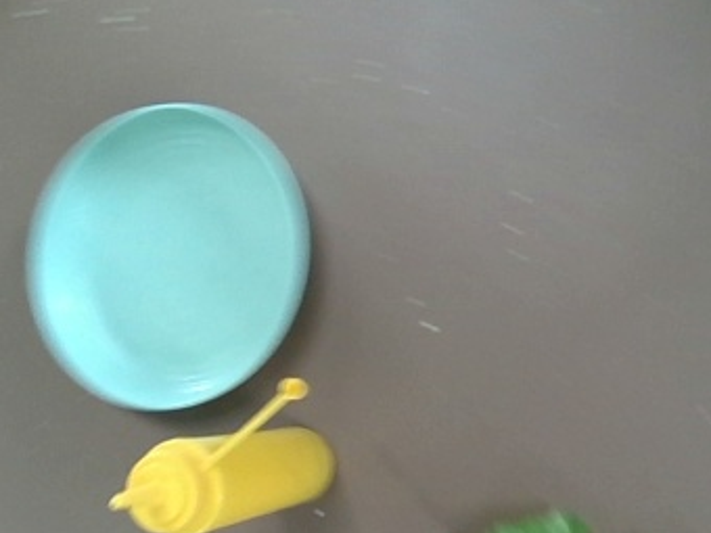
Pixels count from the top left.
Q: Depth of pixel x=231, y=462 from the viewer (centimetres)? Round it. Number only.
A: 39
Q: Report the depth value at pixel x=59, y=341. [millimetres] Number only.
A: 560
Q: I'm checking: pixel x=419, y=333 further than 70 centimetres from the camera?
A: No
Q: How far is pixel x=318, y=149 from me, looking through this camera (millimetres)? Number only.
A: 537
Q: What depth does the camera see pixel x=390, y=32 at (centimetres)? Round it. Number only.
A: 53
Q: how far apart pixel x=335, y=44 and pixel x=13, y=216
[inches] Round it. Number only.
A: 11
